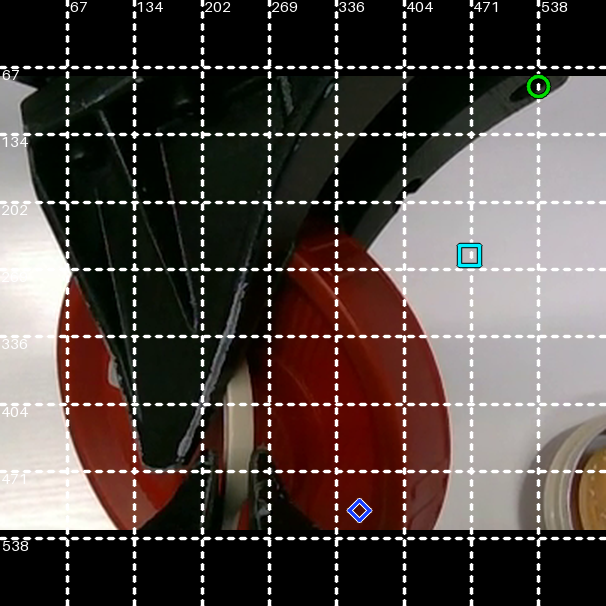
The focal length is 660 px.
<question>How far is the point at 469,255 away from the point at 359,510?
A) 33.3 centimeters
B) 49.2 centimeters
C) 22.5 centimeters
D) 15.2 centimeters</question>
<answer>A</answer>
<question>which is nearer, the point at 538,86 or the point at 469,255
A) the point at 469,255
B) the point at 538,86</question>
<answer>B</answer>
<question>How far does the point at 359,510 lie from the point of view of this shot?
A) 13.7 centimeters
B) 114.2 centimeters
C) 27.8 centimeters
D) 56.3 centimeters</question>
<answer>A</answer>
